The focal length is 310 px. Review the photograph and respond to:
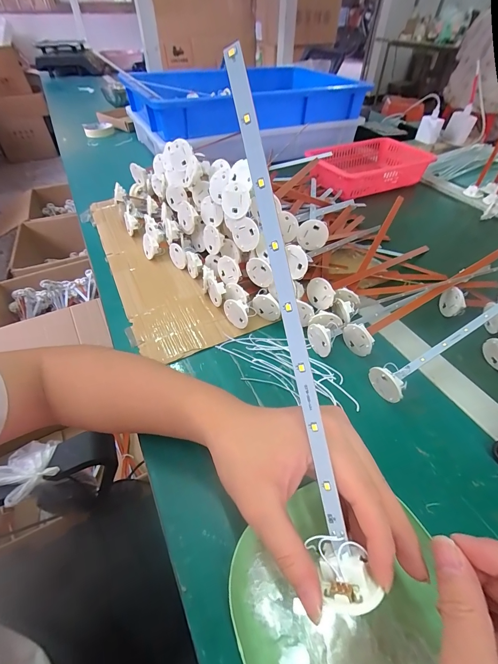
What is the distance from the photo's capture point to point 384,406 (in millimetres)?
313

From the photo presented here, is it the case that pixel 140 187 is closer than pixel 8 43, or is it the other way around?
pixel 140 187

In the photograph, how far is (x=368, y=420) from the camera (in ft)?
0.996

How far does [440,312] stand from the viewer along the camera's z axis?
0.414m

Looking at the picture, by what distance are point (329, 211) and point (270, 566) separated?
1.533 feet

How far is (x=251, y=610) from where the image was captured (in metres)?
0.206

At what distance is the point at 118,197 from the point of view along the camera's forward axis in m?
0.515

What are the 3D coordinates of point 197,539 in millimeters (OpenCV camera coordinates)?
(-41, 164, 242)

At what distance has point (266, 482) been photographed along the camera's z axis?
176mm

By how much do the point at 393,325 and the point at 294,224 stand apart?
0.173m

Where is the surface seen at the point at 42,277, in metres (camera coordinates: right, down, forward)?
(-0.747, -0.198, 1.107)

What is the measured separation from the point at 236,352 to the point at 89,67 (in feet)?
5.537

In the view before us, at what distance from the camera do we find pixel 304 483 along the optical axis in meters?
0.239

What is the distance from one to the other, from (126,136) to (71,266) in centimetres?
52.6

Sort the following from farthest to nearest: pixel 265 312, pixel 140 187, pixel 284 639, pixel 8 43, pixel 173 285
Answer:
pixel 8 43
pixel 140 187
pixel 173 285
pixel 265 312
pixel 284 639

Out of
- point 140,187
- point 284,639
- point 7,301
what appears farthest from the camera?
point 7,301

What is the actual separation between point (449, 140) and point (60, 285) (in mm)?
1285

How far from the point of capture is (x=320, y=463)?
0.169 metres

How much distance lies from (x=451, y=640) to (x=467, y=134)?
971mm

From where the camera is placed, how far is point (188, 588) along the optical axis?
0.221 meters

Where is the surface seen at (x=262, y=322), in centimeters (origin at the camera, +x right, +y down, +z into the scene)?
(1.7, -1.2, 39.1)

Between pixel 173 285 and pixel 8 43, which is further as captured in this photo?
pixel 8 43

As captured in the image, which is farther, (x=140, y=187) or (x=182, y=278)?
(x=140, y=187)
